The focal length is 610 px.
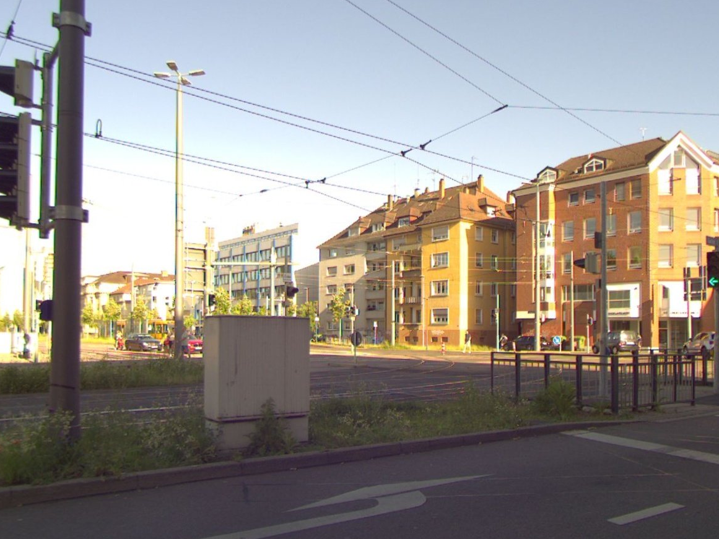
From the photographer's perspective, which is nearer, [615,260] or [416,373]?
[416,373]

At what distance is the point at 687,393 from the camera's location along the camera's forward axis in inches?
473

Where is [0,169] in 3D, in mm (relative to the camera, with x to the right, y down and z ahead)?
(-3821, -1022, 6255)

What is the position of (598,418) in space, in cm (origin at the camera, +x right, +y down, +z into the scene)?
(339, 206, 893)

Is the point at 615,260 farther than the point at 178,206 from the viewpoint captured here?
Yes

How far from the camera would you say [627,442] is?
7343 millimetres

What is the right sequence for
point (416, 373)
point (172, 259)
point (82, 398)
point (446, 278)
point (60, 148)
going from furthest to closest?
point (446, 278)
point (172, 259)
point (416, 373)
point (82, 398)
point (60, 148)

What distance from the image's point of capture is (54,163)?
5.58 meters

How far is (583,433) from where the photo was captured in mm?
7742

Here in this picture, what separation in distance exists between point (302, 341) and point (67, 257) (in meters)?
2.64

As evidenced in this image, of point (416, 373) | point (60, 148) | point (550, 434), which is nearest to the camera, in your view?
point (60, 148)

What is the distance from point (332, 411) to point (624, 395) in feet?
17.7

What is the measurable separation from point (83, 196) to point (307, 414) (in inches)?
143

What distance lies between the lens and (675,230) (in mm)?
60076

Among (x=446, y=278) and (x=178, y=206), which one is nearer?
(x=178, y=206)

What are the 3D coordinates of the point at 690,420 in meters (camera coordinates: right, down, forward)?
(4.78, 2.13, 9.20)

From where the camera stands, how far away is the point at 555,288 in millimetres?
66518

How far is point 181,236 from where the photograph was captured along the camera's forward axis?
3265cm

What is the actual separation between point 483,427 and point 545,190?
206ft

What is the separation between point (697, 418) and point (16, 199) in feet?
31.0

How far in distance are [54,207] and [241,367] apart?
240 centimetres

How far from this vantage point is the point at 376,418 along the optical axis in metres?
8.23

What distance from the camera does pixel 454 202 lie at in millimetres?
76885
